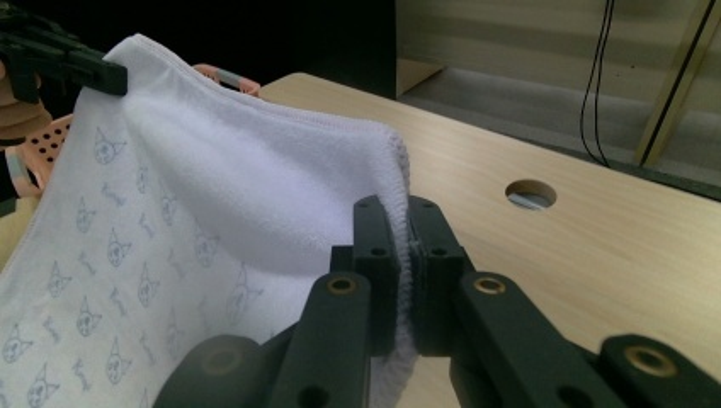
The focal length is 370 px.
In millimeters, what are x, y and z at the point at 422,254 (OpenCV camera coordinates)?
(14, 11, 80)

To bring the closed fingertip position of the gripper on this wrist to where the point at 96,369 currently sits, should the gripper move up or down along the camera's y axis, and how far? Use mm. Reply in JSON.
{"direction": "down", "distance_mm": 97}

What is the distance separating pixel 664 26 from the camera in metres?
1.080

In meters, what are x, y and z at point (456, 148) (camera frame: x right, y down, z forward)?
(0.122, -0.069, 0.467)

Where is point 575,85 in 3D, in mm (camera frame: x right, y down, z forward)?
(791, -432, 1347)

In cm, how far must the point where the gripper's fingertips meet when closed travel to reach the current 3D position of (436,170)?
33.9

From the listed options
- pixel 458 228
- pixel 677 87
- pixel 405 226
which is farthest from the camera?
pixel 677 87

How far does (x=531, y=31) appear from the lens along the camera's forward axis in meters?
1.346

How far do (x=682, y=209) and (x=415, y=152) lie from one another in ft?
0.895

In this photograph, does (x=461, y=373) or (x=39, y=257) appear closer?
(x=461, y=373)

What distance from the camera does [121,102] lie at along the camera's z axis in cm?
26.7

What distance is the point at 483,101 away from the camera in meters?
1.856

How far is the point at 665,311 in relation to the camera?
26.8 cm

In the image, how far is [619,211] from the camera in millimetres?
347

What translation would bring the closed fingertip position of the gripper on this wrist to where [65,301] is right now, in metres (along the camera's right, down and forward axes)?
(-0.207, 0.060, 0.135)

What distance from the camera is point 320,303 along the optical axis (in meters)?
0.064

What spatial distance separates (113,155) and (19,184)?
0.869 feet

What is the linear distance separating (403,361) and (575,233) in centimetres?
31.0

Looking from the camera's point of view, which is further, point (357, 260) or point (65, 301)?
point (65, 301)

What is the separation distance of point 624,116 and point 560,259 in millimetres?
1350

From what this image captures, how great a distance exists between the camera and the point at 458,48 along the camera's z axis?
62.53 inches

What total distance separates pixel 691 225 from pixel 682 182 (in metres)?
1.233

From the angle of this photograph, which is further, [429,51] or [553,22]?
[429,51]

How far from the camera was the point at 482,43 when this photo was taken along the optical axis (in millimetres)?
1504

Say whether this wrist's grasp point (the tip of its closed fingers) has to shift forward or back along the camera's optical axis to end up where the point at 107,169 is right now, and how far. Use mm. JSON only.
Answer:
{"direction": "forward", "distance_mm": 150}

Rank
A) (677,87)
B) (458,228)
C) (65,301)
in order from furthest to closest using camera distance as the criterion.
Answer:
(677,87), (458,228), (65,301)

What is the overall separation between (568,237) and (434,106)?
1.681 meters
